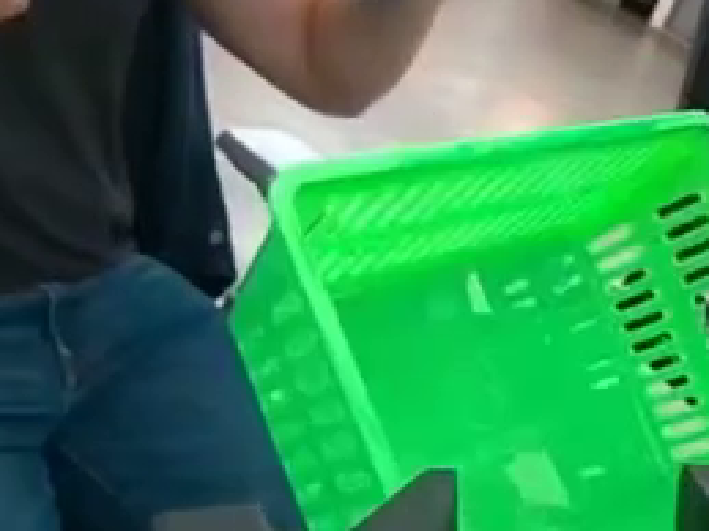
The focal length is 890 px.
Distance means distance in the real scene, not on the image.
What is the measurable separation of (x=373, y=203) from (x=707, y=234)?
11.0cm

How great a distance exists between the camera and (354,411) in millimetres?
154

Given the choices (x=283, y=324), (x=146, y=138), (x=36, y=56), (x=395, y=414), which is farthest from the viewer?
(x=146, y=138)

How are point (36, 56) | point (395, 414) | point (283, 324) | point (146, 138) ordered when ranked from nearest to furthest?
point (283, 324), point (395, 414), point (36, 56), point (146, 138)

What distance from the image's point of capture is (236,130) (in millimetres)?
914

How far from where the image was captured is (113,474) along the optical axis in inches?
28.56

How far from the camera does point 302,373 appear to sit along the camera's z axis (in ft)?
0.558

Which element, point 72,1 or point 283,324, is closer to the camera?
point 283,324

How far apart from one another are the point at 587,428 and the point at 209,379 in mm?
550

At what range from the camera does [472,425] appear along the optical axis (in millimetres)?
250

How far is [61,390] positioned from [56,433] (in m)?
0.044

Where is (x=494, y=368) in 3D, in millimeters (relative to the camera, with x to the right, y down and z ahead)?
(41, 30, 255)

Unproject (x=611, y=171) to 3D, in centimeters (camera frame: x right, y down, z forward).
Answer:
(7.1, -2.6, 23.9)

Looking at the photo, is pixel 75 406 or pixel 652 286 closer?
pixel 652 286

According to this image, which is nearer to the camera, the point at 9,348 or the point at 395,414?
the point at 395,414

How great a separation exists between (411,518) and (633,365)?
189mm

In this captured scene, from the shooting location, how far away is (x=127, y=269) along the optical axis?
78.6 centimetres

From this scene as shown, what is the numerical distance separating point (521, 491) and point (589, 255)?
7.5cm

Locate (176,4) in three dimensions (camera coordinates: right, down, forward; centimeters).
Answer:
(-14.9, -22.3, 82.0)

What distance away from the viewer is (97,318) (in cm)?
74.3

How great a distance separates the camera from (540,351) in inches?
10.18

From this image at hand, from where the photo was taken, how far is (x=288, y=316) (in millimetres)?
168

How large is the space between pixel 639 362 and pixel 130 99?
2.241 feet
